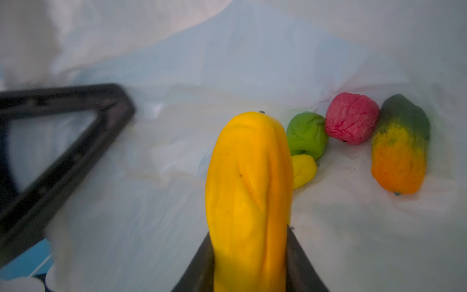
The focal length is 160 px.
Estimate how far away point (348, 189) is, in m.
0.225
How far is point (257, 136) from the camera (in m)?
0.084
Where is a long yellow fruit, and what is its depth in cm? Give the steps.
Location: (250, 189)
Edge pixels: (205, 201), (291, 201)
Size in pixels = 291 - 205 = 86 px
Actual size: about 4.5 cm
Distance = focal length * actual size / size in pixels = 160 * 4.5 / 86 = 8.4 cm
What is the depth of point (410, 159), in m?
0.179
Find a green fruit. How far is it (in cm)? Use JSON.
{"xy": [307, 134], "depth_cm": 23.8}
